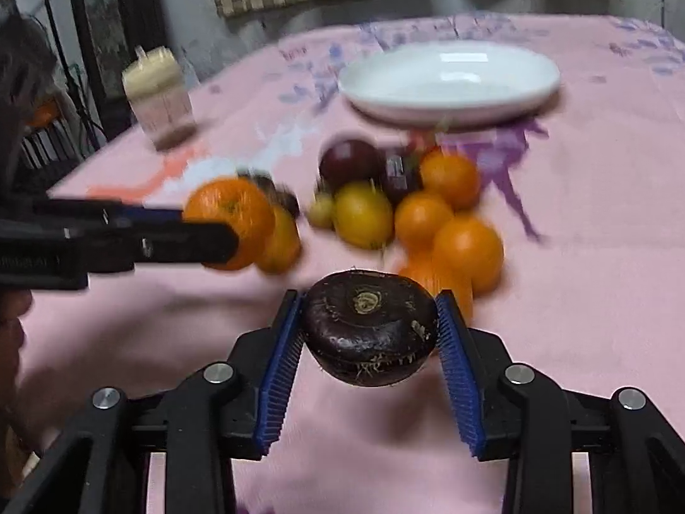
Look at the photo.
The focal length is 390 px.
1. If you cut the photo in half but wanted to keep the part of the pink cloth at (625, 180), which half would you throw away, right or left? Answer in JSON.
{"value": "left"}
2. The plate at (464, 84) would vanish from the frame earliest under a pan in which direction, left or right? Answer in JSON.
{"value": "left"}
3. Counting pixel columns from the left edge, does the plate at (464, 84) come before the middle column? Answer in JSON.
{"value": "no"}
4. Would you be wrong to say the pink cloth at (625, 180) is in neither the centre nor the right of the picture? Answer in JSON.
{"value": "yes"}
